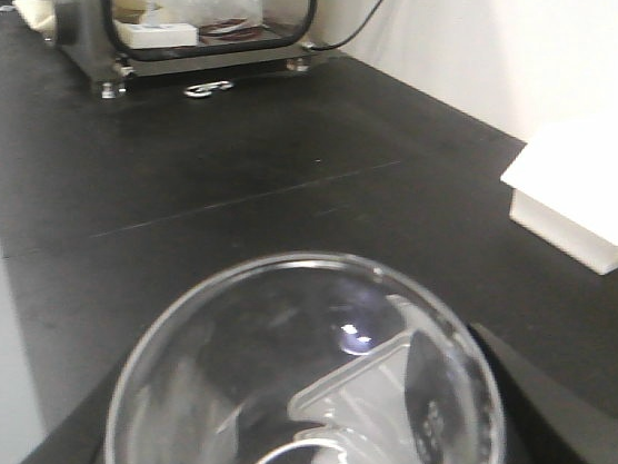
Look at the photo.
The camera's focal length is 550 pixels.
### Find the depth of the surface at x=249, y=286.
11 cm

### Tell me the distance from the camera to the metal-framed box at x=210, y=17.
111 cm

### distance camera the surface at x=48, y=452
8 cm

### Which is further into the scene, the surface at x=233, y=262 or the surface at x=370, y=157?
the surface at x=370, y=157

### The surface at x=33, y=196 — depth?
67 cm

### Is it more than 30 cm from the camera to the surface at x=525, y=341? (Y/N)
Y

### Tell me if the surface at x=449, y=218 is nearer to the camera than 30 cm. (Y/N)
N

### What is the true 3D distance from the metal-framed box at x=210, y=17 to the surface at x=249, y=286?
111 cm

